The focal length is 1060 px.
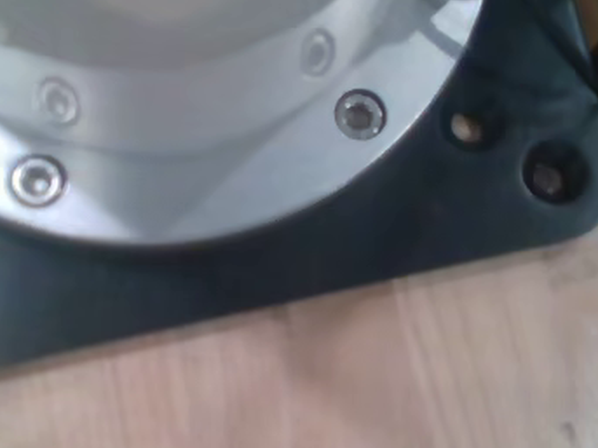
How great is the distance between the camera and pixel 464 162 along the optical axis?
7.67 inches

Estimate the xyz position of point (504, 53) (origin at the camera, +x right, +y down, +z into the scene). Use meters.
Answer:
(0.035, -0.029, 0.180)

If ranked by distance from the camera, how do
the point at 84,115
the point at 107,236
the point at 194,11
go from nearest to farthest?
1. the point at 194,11
2. the point at 84,115
3. the point at 107,236

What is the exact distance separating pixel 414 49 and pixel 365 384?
6.9 cm

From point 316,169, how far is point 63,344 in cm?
5.4

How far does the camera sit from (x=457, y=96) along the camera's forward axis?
0.581 ft

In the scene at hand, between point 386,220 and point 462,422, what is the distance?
4.2 centimetres

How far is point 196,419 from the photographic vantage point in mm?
187

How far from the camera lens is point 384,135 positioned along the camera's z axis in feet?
0.56

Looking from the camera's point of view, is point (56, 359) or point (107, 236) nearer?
point (107, 236)

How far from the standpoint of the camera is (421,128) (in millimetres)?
175

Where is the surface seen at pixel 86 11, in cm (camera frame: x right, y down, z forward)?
(-1.8, -1.8, 8.9)

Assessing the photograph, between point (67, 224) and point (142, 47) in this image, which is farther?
point (67, 224)

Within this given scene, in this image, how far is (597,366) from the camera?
0.20 m

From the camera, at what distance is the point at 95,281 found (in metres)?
0.17

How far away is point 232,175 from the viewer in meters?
0.16

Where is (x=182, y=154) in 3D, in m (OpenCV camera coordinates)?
(-0.015, -0.009, 0.139)

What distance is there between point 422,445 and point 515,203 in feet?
0.15

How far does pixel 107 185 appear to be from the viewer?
0.15 meters

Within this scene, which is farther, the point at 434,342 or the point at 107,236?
the point at 434,342

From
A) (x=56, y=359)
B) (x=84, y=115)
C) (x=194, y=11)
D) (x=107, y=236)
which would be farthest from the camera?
(x=56, y=359)

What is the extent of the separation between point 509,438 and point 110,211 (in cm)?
8.3
